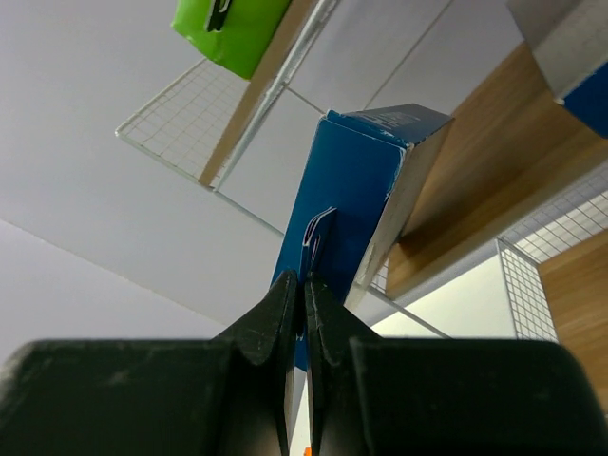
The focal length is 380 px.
Q1. what is distance of the spot at pixel (487, 199) to the camera
(Unit: inches) Roughly is fine.
A1. Around 10 inches

Q2. Would you say the spot at pixel (92, 61) sits under 26 inches away from the camera?
A2. Yes

Q3. Hey, which is nearer the camera, the spot at pixel (80, 209) or the spot at pixel (481, 162)?
A3. The spot at pixel (481, 162)

